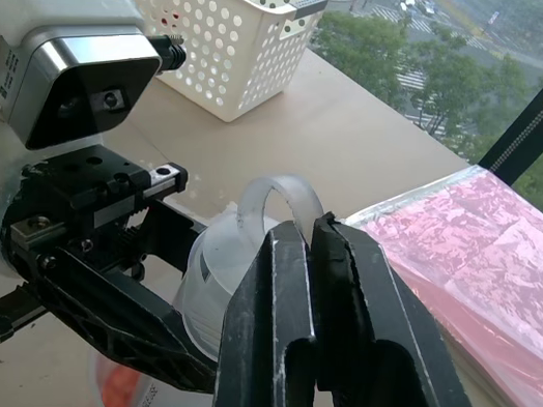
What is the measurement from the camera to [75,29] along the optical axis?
4.54 inches

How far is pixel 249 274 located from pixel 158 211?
0.11 m

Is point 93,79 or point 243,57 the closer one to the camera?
point 93,79

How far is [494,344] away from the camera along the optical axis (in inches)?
12.18

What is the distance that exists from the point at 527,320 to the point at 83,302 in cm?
32.5

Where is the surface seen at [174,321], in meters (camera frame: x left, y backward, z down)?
(0.030, -0.125, 0.037)

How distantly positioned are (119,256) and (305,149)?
0.952 ft

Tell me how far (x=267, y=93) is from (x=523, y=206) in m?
0.30

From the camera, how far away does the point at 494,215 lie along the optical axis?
408 mm

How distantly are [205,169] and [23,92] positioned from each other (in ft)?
0.82

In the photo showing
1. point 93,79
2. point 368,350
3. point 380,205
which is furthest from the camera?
point 380,205

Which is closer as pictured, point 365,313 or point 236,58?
point 365,313

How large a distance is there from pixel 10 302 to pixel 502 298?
33.4 cm

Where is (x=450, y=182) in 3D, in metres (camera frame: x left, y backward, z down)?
(-0.186, -0.429, -0.021)

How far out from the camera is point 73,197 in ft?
0.45

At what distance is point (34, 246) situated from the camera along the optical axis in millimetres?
132

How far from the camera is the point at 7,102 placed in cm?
12.1

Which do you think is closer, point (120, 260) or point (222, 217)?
point (222, 217)

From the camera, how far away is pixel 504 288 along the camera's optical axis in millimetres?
333

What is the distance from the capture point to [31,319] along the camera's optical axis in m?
0.15

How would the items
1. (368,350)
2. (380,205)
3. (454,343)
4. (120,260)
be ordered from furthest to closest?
(380,205) > (454,343) > (120,260) > (368,350)

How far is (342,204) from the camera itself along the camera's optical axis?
386 mm

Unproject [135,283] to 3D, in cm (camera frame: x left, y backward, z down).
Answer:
(4.6, -13.7, 2.7)
